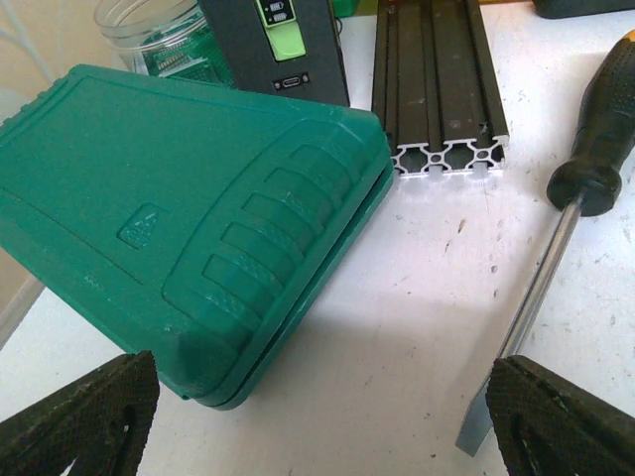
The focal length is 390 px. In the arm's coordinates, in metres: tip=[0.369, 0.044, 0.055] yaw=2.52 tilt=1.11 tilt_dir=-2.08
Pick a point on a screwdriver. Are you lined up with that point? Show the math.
Screwdriver: at (585, 185)
Spot straight below the gripper: (357, 420)
Gap right in the image ≈ 0.091 m
Gap up in the image ≈ 0.072 m
Image right, in the arm's axes = (cos(yaw), sin(yaw)) = (cos(2.52), sin(2.52)) = (-0.813, 0.582)
Image up, in the arm's axes = (-sin(yaw), cos(yaw)) = (-0.582, -0.813)
Move = gap right × image right + gap up × image up = 0.091 × (-0.813, 0.582) + 0.072 × (-0.582, -0.813) = (-0.116, -0.006) m
New position = tip + move = (0.369, 0.044) + (-0.116, -0.006) = (0.253, 0.038) m
Distance to move = √((-0.116)² + (-0.006)²) = 0.116 m
Lined up (within 0.02 m)? 0.116 ≥ 0.02, so no
